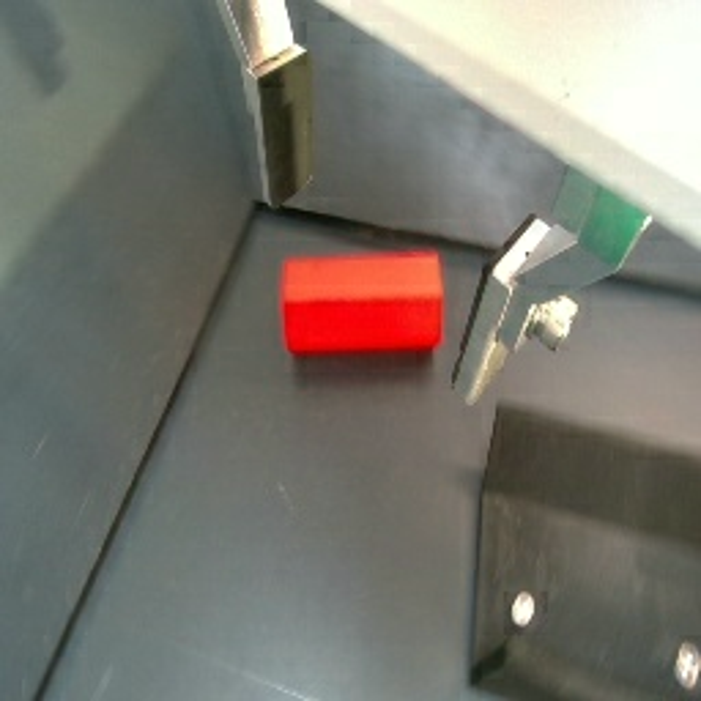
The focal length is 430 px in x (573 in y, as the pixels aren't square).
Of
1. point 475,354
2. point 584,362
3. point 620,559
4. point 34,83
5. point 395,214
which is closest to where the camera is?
point 475,354

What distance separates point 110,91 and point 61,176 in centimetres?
6.1

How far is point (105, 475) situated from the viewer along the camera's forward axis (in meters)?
0.25

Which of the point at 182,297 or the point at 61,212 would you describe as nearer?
the point at 61,212

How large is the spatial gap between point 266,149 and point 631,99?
0.12 metres

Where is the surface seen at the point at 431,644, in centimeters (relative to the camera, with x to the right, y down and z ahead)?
(4.6, 11.3, 22.1)

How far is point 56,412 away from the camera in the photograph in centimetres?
23.7

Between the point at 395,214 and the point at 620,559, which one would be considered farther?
the point at 395,214

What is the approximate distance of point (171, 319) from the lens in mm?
294

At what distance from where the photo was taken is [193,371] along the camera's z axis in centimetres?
30.2

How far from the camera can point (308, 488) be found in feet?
0.86

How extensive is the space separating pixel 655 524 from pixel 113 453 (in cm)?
30.8

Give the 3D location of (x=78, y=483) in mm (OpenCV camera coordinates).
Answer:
(-149, 55, 240)

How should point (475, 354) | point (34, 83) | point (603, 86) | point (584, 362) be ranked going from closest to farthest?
point (603, 86) → point (475, 354) → point (34, 83) → point (584, 362)

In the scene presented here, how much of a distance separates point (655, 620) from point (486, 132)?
0.25 m

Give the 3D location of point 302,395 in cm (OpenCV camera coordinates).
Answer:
(-2.7, 2.1, 29.0)

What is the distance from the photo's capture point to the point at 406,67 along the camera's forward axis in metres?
0.32

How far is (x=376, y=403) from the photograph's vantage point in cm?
28.4

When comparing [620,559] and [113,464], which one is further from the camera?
[113,464]

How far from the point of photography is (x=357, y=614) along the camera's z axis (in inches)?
9.01

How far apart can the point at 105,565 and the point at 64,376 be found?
0.09 metres

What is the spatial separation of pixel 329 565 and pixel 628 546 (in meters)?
0.16

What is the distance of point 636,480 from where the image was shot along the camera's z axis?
0.23 meters
